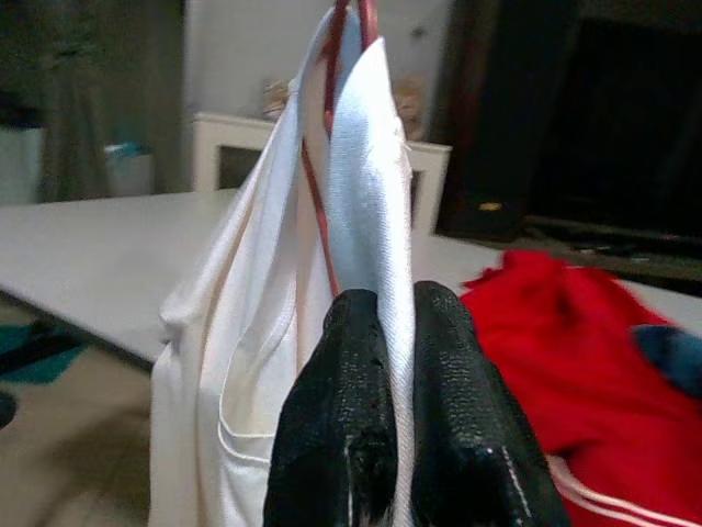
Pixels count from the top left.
Input: Please estimate how far the surface at column 529, row 286 lies from the surface at column 578, row 443. Roughly is fine. Write numbers in words.
Output: thirty-two centimetres
Input: Check which of the surface at column 587, row 310 and the surface at column 602, row 435 is farther from the camera.
Output: the surface at column 587, row 310
Input: So how far away from us is the surface at column 638, row 359 in this picture? Roughly is fine. Write numbers in words.
Output: forty-two centimetres
Input: Depth of the surface at column 529, row 286 from the viewer? Roughly is fine. Write numbers in words.
Output: fifty-nine centimetres
Input: How far does the surface at column 578, row 443 lie from the point of view of this shot? Roughly is fine. Write numbers in words.
Output: twenty-nine centimetres
Input: The surface at column 384, row 486 closer than 10 centimetres to the lens? True or false?
Output: true
Input: Where along the depth axis is the surface at column 579, row 462, counting from the camera? Roughly is fine. Write numbers in words.
Output: twenty-seven centimetres
